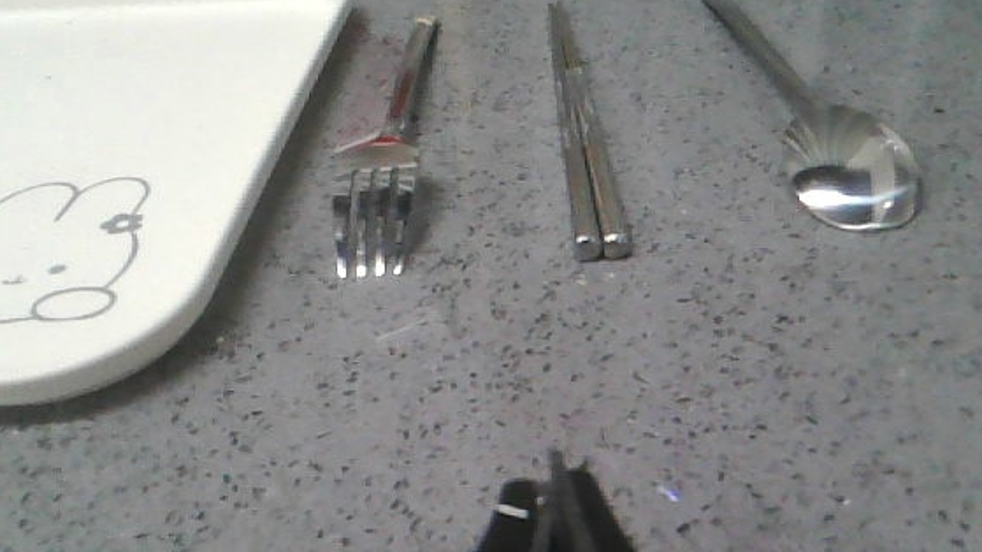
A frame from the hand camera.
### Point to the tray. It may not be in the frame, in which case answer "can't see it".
column 141, row 101

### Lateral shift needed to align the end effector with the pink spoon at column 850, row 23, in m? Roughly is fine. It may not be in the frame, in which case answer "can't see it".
can't see it

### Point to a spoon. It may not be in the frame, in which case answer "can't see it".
column 824, row 123

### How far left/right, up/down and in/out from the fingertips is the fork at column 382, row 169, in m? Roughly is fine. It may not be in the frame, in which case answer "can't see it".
0.05 meters left; 0.02 meters up; 0.14 meters forward

